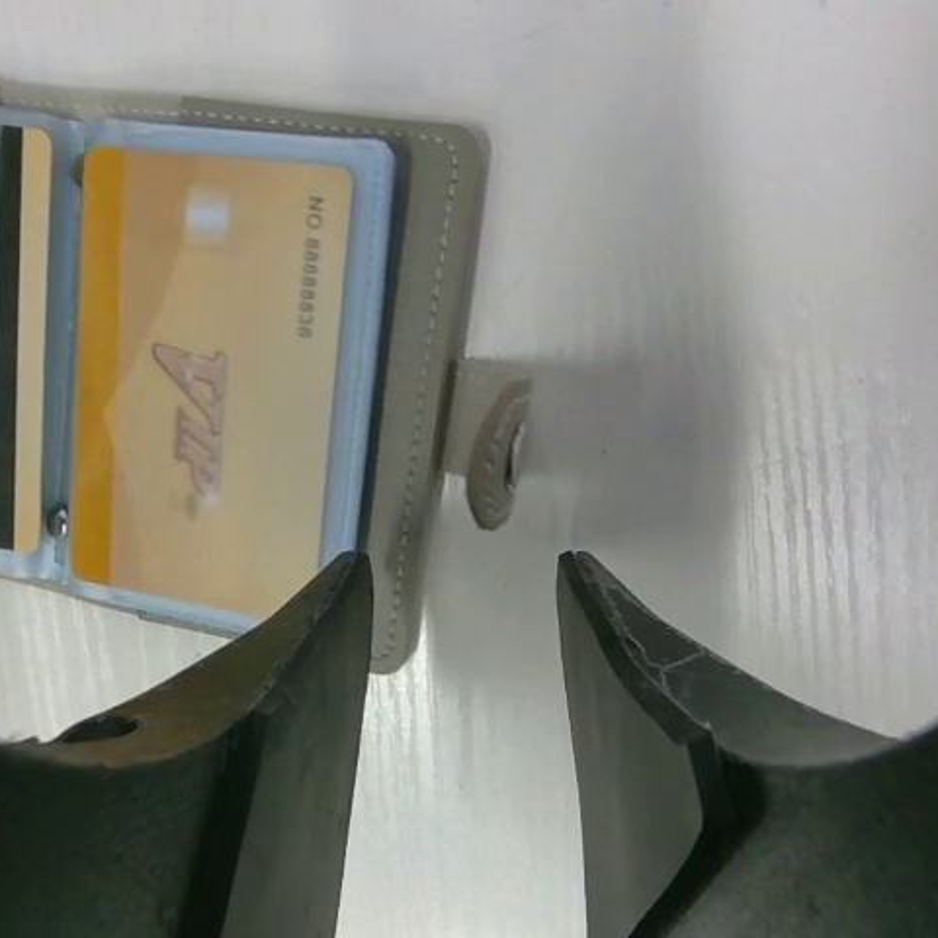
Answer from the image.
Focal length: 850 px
[request] Sweeping sideways from the photo's centre, which direction gets you to the edge without ever passing the gold card at pixel [213, 253], right or left?
[reply] right
[request] From the camera's view, which side of the wallet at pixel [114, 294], left or right, is farther from the gripper?
[reply] left
